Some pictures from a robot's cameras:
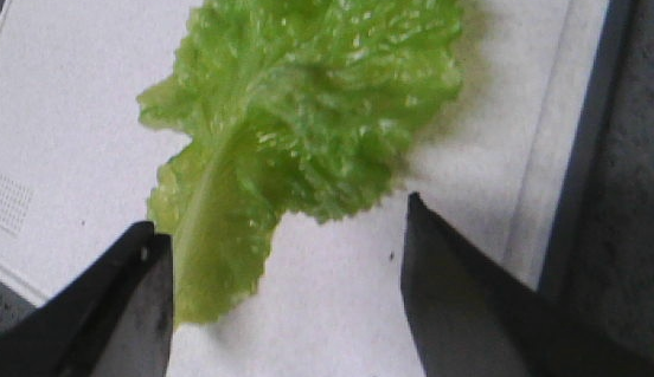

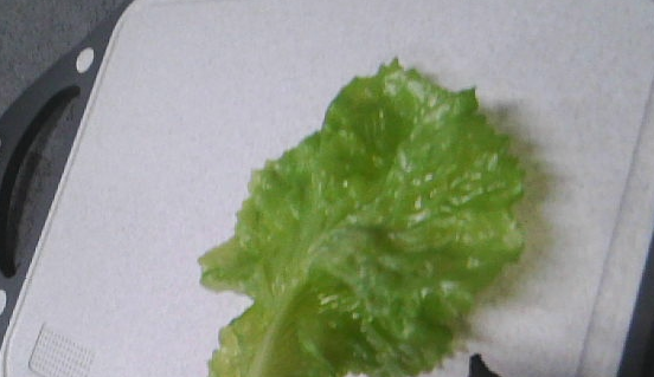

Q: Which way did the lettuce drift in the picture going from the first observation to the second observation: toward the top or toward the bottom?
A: toward the bottom
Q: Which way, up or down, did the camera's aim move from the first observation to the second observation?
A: up
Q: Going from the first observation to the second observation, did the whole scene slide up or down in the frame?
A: down
